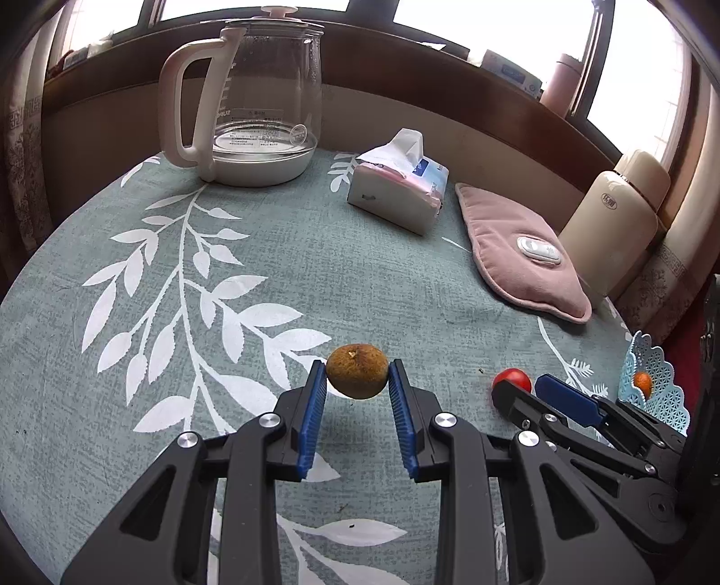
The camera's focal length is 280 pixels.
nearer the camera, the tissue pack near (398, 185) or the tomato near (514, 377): the tomato
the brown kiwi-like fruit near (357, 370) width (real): 3 centimeters
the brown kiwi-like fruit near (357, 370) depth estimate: 11 centimeters
